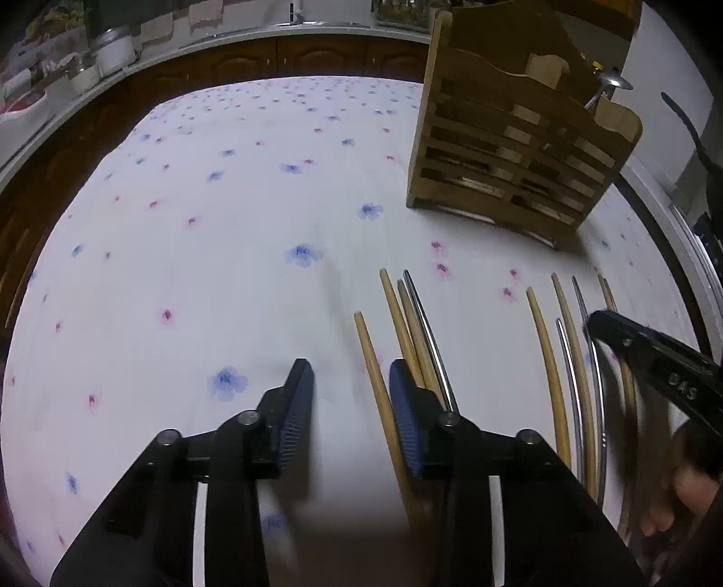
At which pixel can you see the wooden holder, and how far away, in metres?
(520,172), 0.140 metres

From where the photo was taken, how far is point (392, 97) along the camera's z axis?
31.0 cm

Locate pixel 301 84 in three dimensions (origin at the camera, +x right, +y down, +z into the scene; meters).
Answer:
(-0.070, -0.320, 0.327)

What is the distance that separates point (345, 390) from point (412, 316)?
0.052 m

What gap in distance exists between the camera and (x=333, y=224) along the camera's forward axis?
172 mm

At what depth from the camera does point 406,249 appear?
0.165 metres

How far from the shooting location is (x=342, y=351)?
13.0 cm

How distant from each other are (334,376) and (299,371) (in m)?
0.018

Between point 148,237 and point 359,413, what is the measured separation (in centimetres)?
18.0

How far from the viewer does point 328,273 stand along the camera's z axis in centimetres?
15.2

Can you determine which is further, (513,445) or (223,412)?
(223,412)

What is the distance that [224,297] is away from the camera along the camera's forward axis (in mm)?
140

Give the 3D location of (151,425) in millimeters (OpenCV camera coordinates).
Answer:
(-96, 63, 101)

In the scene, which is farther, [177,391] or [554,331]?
[554,331]

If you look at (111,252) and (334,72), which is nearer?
(111,252)

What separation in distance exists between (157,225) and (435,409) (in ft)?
0.682

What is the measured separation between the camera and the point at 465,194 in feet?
0.552

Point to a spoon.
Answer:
[614, 81]

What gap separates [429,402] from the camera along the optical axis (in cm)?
8.6
